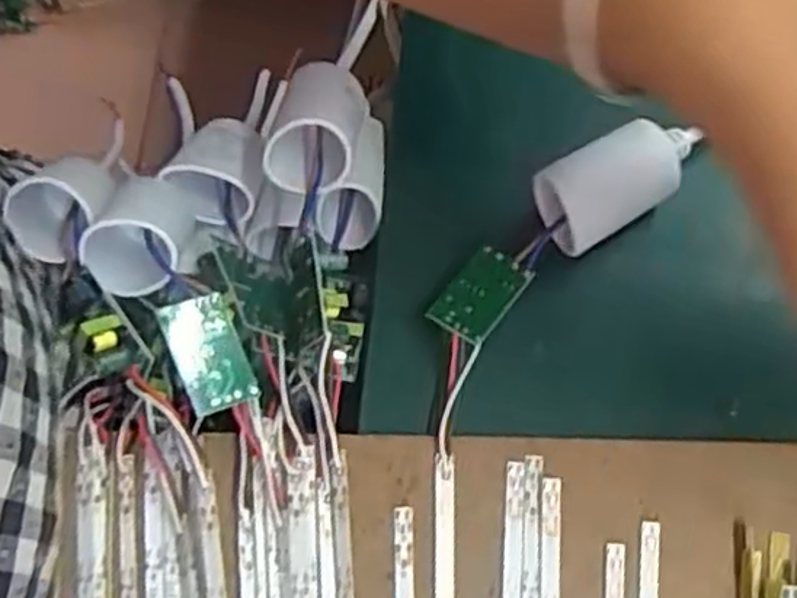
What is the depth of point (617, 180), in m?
0.30
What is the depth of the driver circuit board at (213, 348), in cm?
28.5
